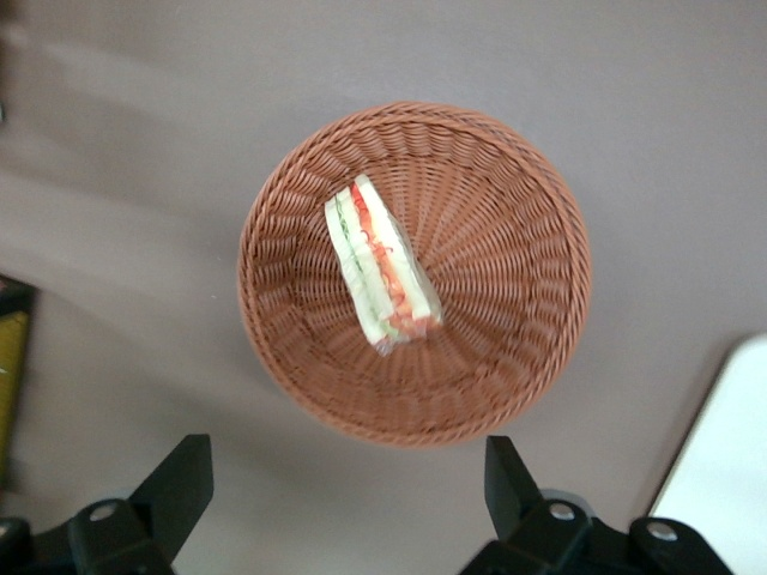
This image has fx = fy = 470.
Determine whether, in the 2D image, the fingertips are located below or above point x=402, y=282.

below

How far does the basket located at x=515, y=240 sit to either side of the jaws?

12.9 centimeters right

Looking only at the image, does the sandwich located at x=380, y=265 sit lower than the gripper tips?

no

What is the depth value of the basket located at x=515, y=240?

~41.6 centimeters

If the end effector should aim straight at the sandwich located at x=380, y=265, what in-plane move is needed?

0.9 centimeters right / 4.3 centimeters up

